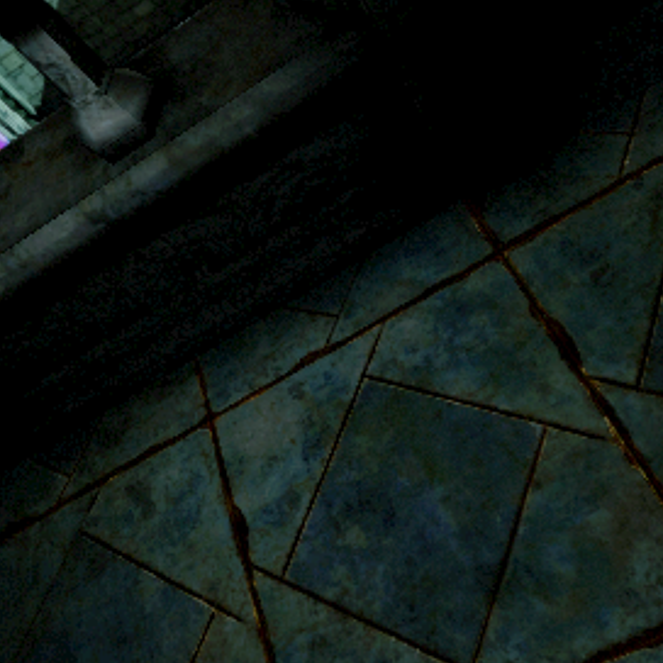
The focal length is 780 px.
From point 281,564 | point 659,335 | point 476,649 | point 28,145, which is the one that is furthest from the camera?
point 28,145

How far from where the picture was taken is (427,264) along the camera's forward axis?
3178 millimetres

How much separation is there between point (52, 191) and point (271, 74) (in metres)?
0.97

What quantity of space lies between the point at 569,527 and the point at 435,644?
55 centimetres

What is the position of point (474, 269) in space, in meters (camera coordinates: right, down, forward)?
(0.55, -0.25, 3.07)

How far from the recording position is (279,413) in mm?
3177

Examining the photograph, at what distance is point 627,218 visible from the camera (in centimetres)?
289

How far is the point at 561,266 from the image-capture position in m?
2.92

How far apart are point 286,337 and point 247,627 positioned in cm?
112

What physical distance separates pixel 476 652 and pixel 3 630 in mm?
1986

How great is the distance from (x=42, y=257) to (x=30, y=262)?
0.05 metres

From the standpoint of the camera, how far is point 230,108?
263 cm

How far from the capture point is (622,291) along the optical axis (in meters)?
2.78

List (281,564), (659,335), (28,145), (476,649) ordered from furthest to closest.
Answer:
(28,145) → (281,564) → (659,335) → (476,649)

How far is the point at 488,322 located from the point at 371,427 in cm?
58

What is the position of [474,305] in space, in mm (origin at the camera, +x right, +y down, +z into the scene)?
(534, -109, 3003)

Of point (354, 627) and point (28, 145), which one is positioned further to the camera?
point (28, 145)

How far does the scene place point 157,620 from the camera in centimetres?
301

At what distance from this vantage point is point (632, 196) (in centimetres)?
292

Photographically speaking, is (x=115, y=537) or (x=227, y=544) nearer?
(x=227, y=544)

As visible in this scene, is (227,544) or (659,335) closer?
(659,335)

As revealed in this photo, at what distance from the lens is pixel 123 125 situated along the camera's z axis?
8.81 feet

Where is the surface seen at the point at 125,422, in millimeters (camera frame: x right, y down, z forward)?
(-931, 398, 3514)
